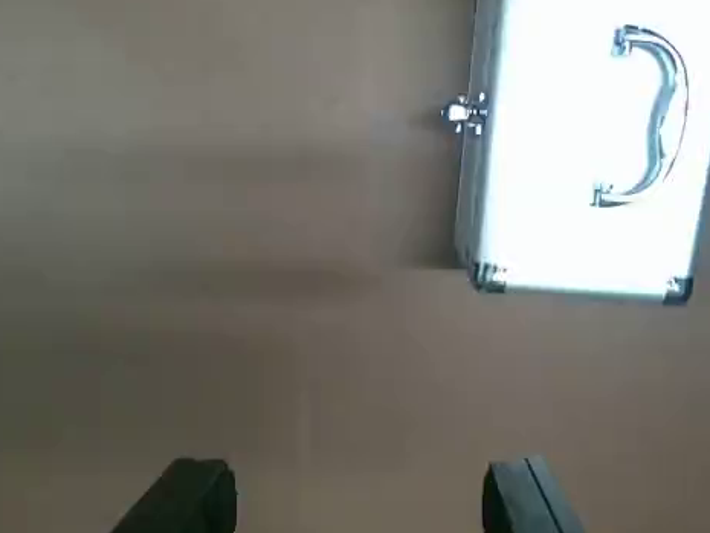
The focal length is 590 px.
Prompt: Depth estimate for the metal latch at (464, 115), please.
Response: 17.2 in.

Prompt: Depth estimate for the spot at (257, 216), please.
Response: 22.0 in.

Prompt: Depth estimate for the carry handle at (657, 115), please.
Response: 15.8 in.

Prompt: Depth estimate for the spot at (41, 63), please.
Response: 21.3 in.

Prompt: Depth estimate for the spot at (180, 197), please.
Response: 22.0 in.

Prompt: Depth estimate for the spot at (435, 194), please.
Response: 21.3 in.

